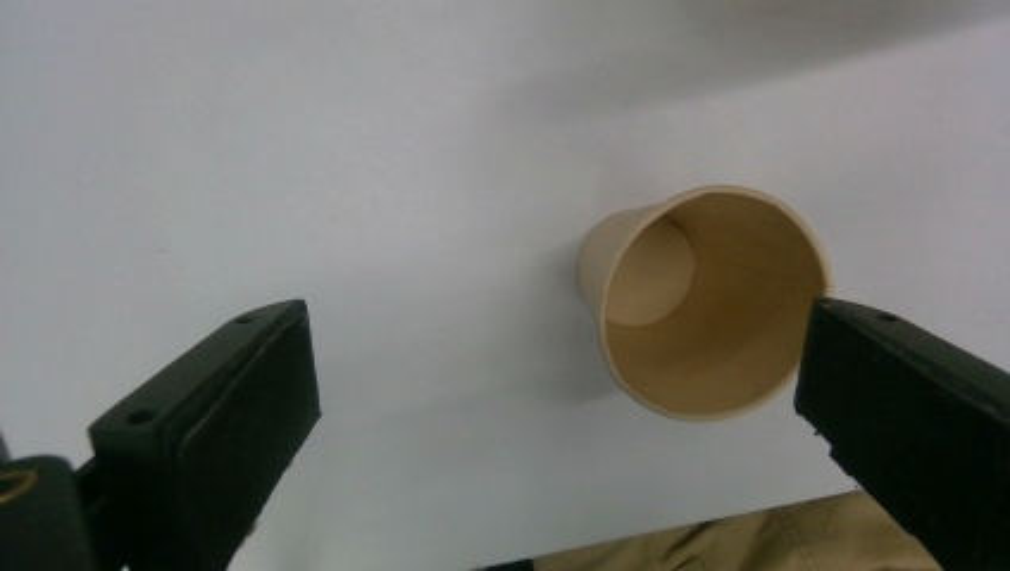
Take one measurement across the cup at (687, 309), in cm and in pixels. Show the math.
Actual span ≈ 8.7 cm
Endpoints: (601, 338), (825, 264)
Apparent span = sqrt((825 - 601)^2 + (338 - 264)^2) = 236 px
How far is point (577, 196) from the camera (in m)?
0.225
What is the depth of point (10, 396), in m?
0.226
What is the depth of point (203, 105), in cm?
20.6
